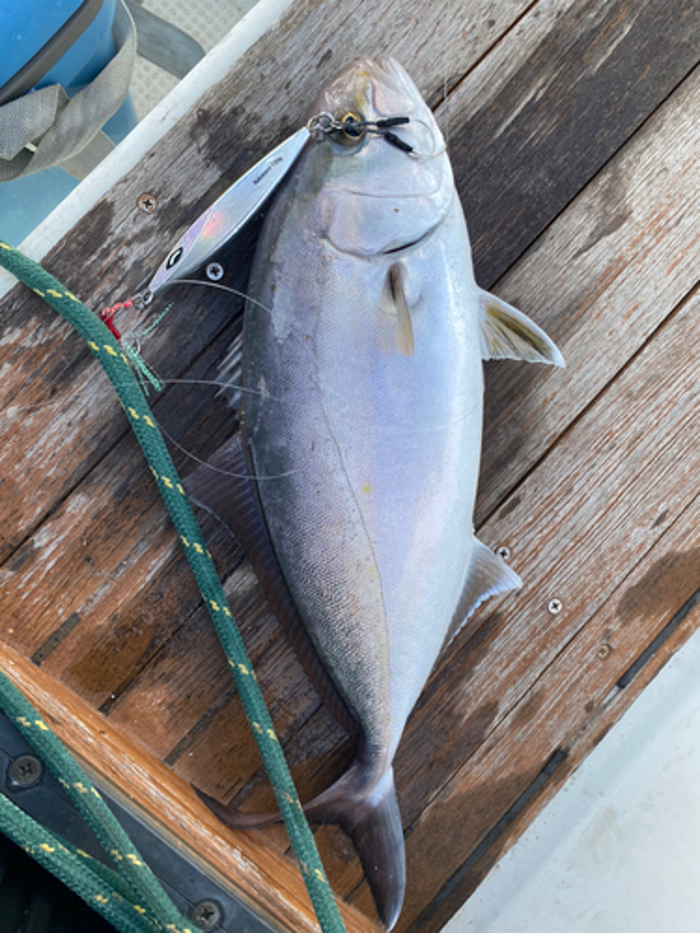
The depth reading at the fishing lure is 15.2 inches.
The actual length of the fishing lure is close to 5.9 inches.
